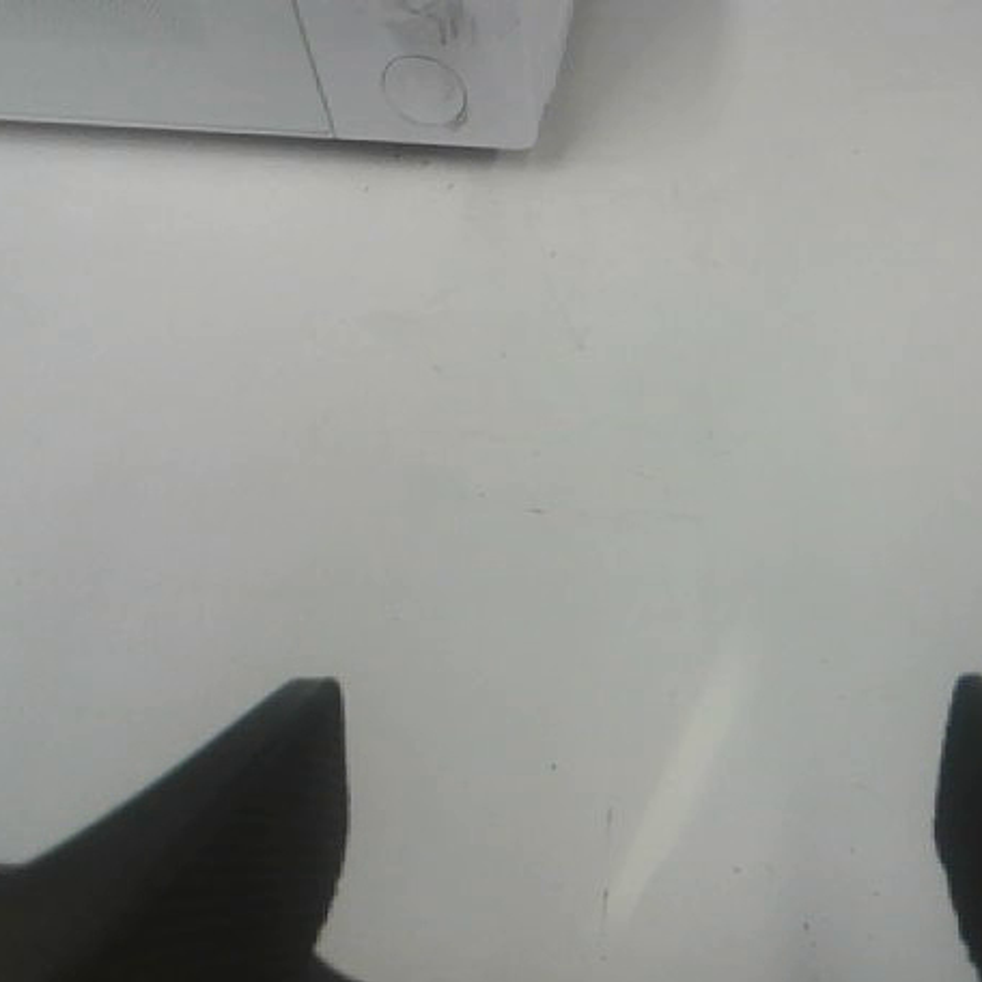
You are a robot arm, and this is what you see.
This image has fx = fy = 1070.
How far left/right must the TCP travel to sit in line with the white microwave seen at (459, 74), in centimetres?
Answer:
7.0 to the left
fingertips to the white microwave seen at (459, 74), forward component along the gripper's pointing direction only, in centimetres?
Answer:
38.5
